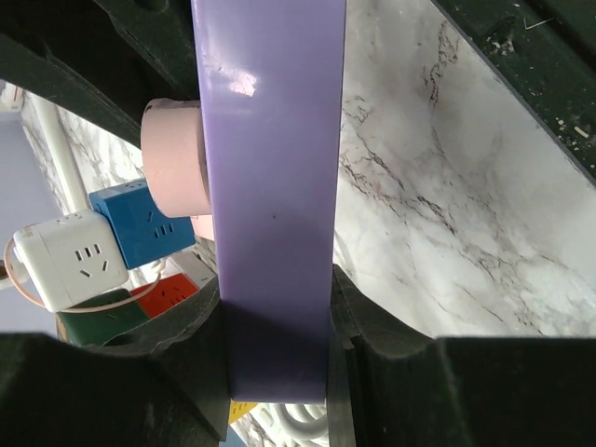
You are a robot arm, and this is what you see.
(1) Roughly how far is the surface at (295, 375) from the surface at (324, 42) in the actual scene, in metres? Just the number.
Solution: 0.091
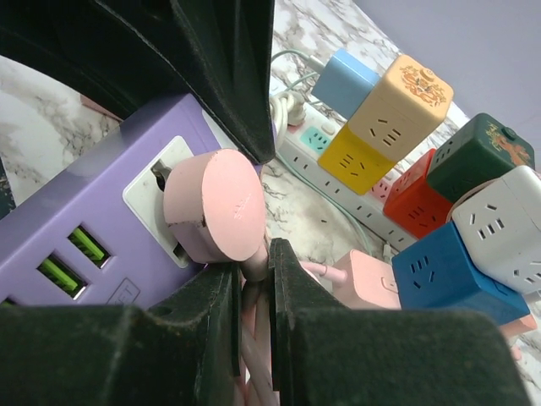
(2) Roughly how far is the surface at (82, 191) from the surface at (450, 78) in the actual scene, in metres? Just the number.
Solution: 0.740
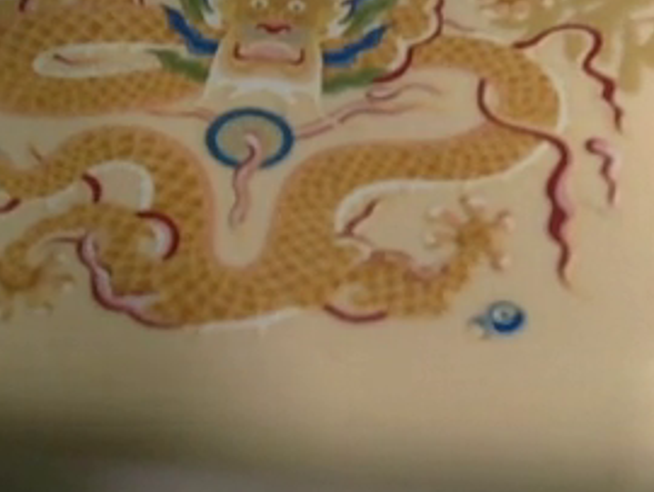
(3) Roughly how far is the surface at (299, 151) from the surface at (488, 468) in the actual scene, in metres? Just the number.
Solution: 0.018
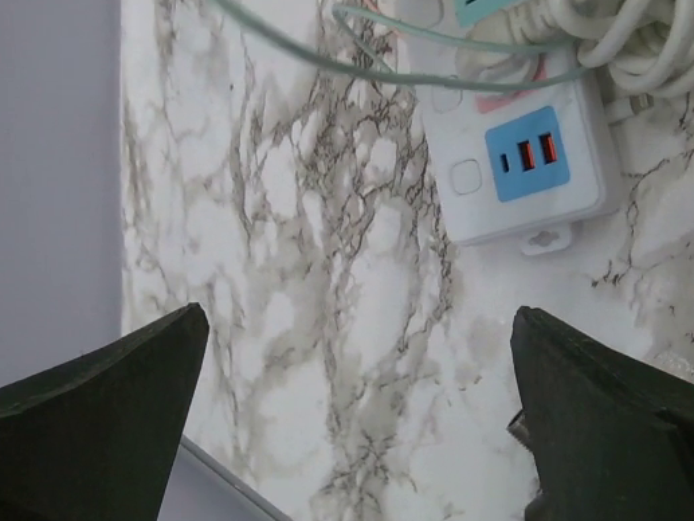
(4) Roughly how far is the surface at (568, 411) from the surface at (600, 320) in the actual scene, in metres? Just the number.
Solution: 0.156
